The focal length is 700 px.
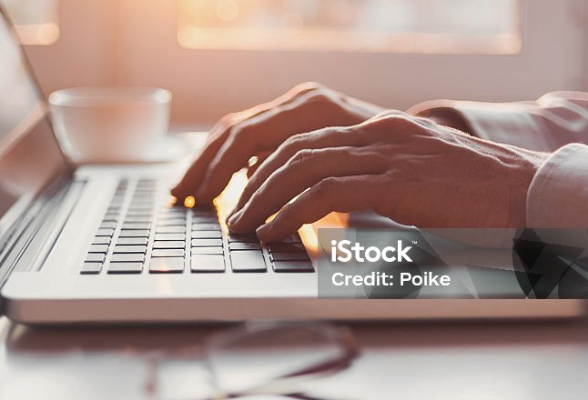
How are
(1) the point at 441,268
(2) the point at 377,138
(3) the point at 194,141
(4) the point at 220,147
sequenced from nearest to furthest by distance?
(1) the point at 441,268 < (2) the point at 377,138 < (4) the point at 220,147 < (3) the point at 194,141

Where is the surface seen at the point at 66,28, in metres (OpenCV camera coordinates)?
(-0.38, -0.29, 1.14)

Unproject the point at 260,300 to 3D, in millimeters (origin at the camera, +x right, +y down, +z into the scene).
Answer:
(-18, 52, 371)

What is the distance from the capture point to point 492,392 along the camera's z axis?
330 millimetres

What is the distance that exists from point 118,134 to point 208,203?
27 cm

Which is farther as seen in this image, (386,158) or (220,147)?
(220,147)

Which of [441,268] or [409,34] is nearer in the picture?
[441,268]

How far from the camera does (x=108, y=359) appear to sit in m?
0.35

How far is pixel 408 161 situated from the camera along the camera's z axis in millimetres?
487

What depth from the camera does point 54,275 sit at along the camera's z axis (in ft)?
1.28

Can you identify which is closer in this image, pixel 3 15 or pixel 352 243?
pixel 352 243

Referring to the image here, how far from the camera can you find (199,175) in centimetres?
61

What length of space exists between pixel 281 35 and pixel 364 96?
8.9 inches

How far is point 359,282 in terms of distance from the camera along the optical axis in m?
0.40

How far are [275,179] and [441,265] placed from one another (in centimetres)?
12

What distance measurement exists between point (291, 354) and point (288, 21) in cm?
108

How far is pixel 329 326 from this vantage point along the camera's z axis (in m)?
0.39

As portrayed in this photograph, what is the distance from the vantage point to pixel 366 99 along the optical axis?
1200 millimetres

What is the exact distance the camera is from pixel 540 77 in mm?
1229

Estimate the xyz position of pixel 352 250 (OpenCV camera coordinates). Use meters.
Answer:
(0.04, 0.03, 0.44)

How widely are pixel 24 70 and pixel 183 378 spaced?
1.79ft

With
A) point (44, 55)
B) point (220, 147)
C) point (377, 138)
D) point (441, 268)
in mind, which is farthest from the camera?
point (44, 55)

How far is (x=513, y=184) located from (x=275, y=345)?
22 centimetres
